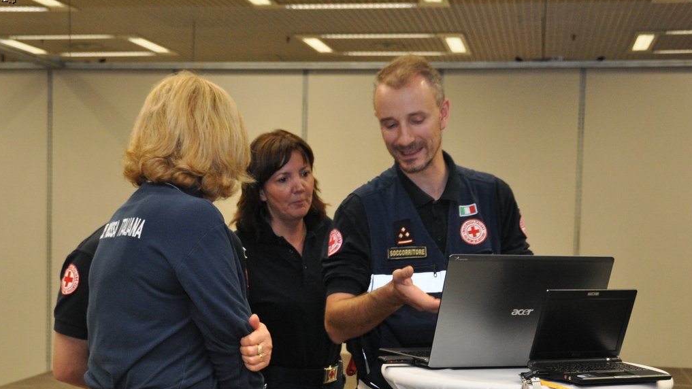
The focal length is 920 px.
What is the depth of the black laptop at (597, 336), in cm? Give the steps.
Endpoints: (522, 375), (667, 373)
Real size ≈ 31.3 cm
Size in the image = √((667 − 522)² + (375 − 373)²) = 145 px
Depth = focal length × real size ÷ size in the image = 920 × 31.3 ÷ 145 = 198.6 cm
